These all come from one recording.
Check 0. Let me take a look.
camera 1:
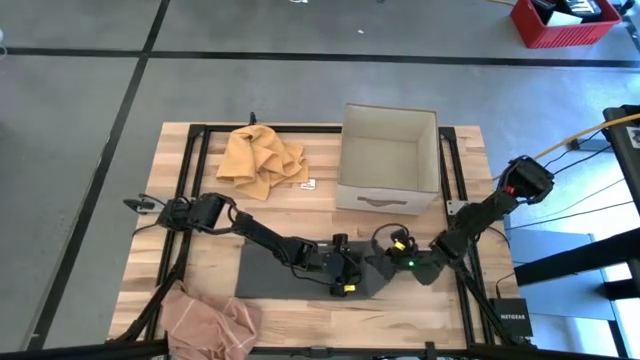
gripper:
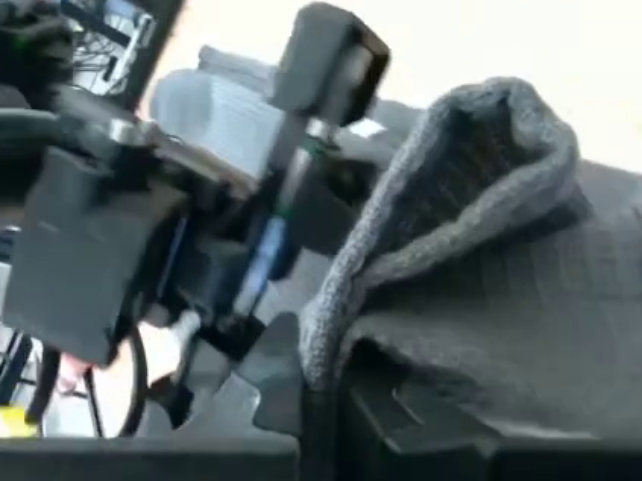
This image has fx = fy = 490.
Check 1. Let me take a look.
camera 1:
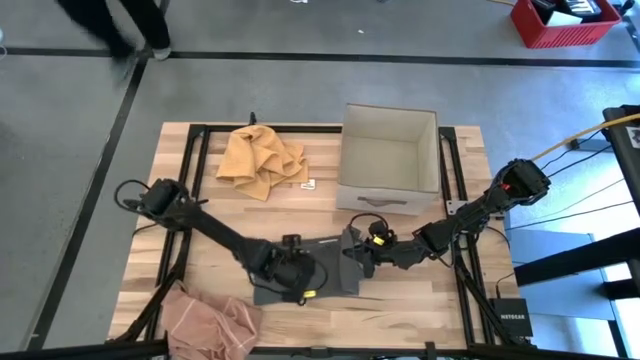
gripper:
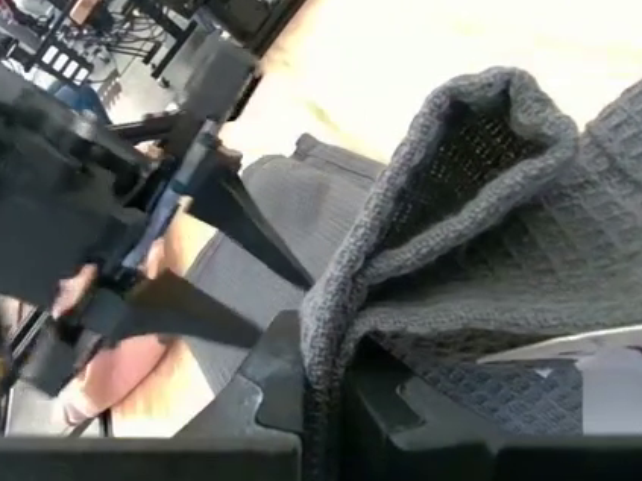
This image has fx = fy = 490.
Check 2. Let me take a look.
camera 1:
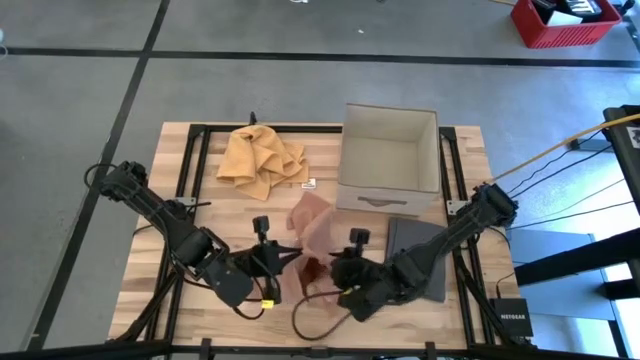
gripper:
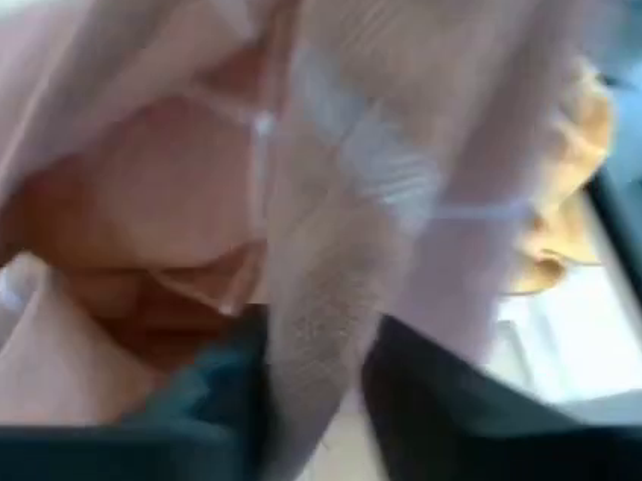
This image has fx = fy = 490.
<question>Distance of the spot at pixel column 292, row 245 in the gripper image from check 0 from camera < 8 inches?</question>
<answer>yes</answer>
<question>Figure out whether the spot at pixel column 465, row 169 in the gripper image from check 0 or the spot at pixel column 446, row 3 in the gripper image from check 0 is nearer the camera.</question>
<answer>The spot at pixel column 465, row 169 in the gripper image from check 0, I think.</answer>
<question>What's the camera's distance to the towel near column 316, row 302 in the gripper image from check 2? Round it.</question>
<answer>The depth is 3 inches.</answer>
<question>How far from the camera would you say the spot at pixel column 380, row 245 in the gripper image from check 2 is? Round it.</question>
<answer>Maybe 4 inches.</answer>
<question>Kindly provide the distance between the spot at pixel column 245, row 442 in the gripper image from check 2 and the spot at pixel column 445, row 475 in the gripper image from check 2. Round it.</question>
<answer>That's roughly 1 inch.</answer>
